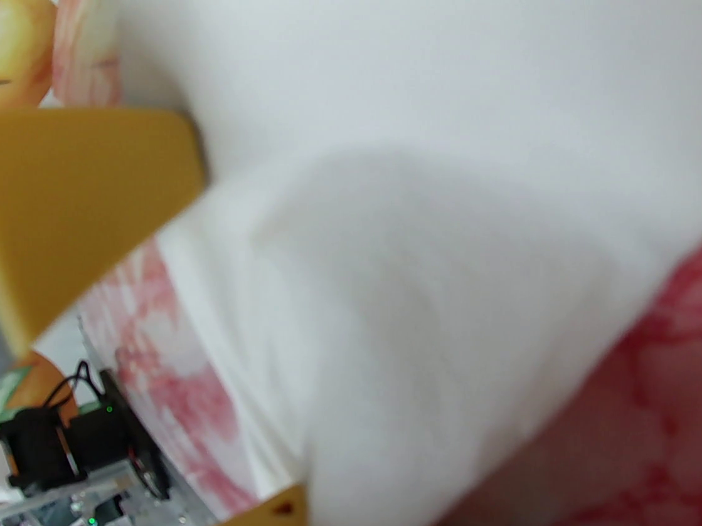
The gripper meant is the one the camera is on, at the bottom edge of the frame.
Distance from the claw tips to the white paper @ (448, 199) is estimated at 2.9 in.
